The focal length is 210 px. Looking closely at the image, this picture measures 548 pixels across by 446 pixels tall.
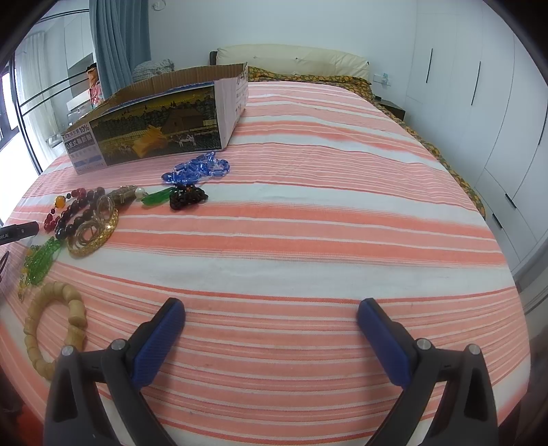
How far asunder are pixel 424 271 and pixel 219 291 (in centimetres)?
14.4

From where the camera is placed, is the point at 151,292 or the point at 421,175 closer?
the point at 151,292

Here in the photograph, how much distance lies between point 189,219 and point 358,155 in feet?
0.66

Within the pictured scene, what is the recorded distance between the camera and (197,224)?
0.501ft

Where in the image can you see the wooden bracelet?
[55,323]

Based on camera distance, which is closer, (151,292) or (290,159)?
(151,292)

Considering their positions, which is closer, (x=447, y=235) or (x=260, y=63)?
(x=447, y=235)

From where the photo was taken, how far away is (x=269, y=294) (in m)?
0.12

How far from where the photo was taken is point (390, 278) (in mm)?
122

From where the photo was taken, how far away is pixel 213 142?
8.67 inches

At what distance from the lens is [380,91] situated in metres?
1.88

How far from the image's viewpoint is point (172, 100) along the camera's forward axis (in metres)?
0.17

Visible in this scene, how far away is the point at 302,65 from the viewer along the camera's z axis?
163.1 centimetres

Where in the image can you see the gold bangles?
(94, 230)

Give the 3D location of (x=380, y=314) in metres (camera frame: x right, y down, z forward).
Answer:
(0.053, 0.037, 0.087)

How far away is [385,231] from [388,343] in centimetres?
10.1

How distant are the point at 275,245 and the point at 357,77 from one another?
2.46 metres

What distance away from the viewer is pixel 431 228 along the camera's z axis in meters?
0.15

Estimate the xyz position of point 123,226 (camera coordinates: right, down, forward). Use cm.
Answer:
(-12.9, -1.0, 15.2)

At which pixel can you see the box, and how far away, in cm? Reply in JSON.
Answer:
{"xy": [154, 120], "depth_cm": 19.0}

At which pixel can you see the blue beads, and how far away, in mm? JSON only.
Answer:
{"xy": [195, 170], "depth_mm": 189}
